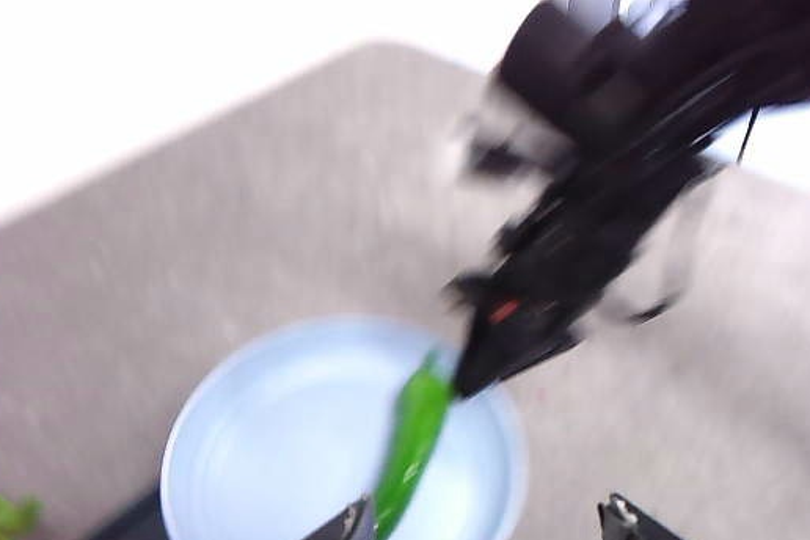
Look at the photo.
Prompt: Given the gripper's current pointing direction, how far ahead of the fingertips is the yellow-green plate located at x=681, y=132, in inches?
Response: yellow-green plate not visible

Prompt: Point to the plate, then give the depth in inches.
Response: x=291, y=470, 19.3 inches

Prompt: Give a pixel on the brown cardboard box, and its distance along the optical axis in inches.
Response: not visible

